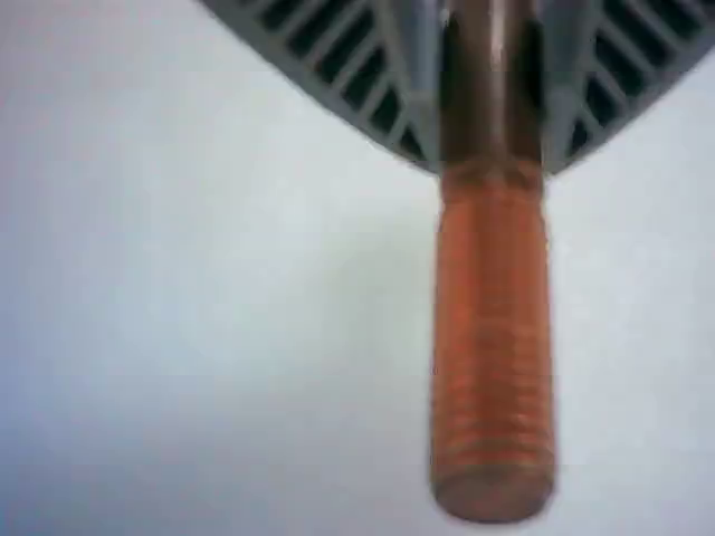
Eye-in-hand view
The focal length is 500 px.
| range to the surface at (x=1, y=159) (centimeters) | 16.8 |
